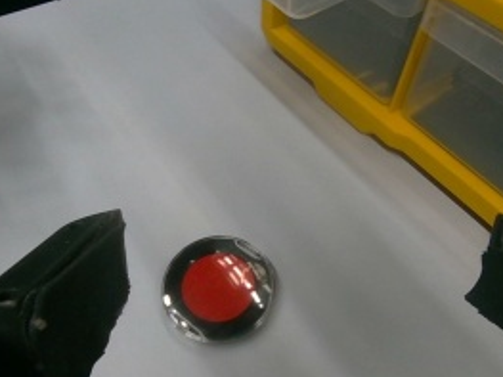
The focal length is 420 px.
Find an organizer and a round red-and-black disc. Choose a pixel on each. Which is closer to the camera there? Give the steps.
Organizer: pixel (362, 31), depth ≈ 26.3 cm
Round red-and-black disc: pixel (220, 274), depth ≈ 23.1 cm
Compare the depths: 23.1 < 26.3
Closer to the camera: round red-and-black disc
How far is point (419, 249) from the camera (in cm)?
24.9
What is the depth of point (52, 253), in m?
0.073
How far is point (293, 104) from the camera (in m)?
0.317
